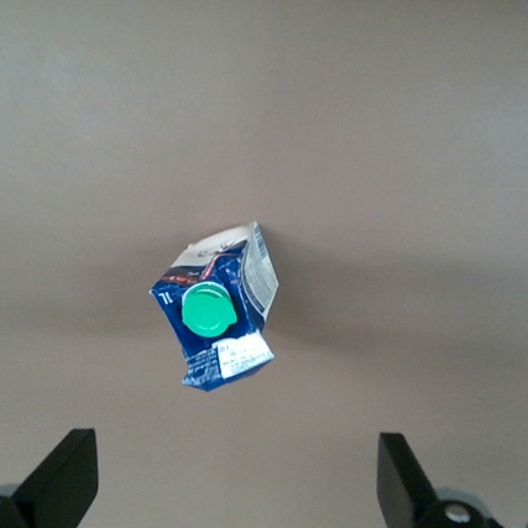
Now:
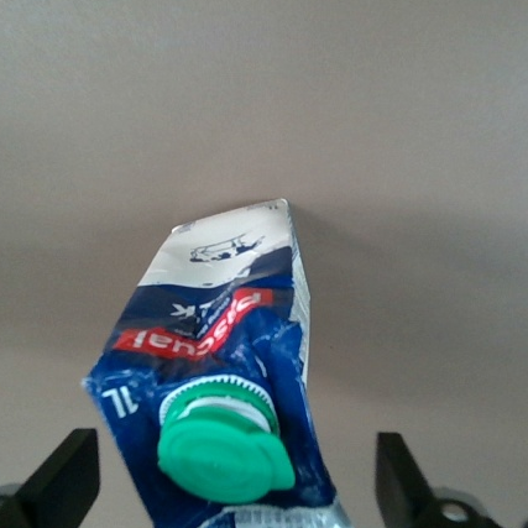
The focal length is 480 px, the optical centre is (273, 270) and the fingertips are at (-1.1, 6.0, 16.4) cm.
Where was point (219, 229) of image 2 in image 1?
[214, 240]
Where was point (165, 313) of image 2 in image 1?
[184, 273]
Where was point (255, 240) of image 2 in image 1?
[232, 242]
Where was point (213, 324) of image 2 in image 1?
[205, 272]
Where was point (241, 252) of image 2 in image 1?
[223, 247]
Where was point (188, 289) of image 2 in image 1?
[196, 267]
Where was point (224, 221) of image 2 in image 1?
[217, 237]
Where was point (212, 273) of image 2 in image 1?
[205, 256]
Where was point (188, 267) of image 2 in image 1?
[196, 259]
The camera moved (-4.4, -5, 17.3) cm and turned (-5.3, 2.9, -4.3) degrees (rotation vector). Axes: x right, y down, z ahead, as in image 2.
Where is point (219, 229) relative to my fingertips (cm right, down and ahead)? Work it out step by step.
Same point in image 1: (214, 240)
Lens distortion: small
Without the rotation = (214, 240) rotated by (5.3, -2.9, 4.3) degrees = (193, 189)
Shift in y = 189 - 229 = -40 px
Pixels from centre = 189 - 270 = -81 px
Depth = (focal length × move down - pixels from centre × move ahead) / shift = (480 × (-5) - (-81) × 17.3) / (-40) = (-2400 - (-1401.3)) / (-40) = -998.7 / (-40) = 25.0 cm
Right of the camera = (x - centre x) × depth / focal length = (219 - 273) × 25.0 / 480 = -2.8 cm
Down from the camera = (y - centre y) × depth / focal length = (229 - 270) × 25.0 / 480 = -2.1 cm
From the fingertips = (right, down, depth) - fingertips = (-2.8, -2.1, 25.0) - (-1.1, 6.0, 16.4) = (-1.7, -8.1, 8.6) cm
Would the fingertips close on that exact spot? no
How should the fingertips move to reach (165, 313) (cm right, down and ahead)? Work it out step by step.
Same point in image 1: (184, 273)
Lens distortion: small
Without the rotation = (184, 273) rotated by (5.3, -2.9, 4.3) degrees = (160, 221)
Shift in y = 221 - 313 = -92 px
Pixels from centre = 221 - 270 = -49 px
Depth = (focal length × move down - pixels from centre × move ahead) / shift = (480 × (-5) - (-49) × 17.3) / (-92) = (-2400 - (-847.7)) / (-92) = -1552.3 / (-92) = 16.9 cm
Right of the camera = (x - centre x) × depth / focal length = (165 - 273) × 16.9 / 480 = -3.8 cm
Down from the camera = (y - centre y) × depth / focal length = (313 - 270) × 16.9 / 480 = 1.5 cm
From the fingertips = (right, down, depth) - fingertips = (-3.8, 1.5, 16.9) - (-1.1, 6.0, 16.4) = (-2.7, -4.5, 0.5) cm
Would the fingertips close on that exact spot? no
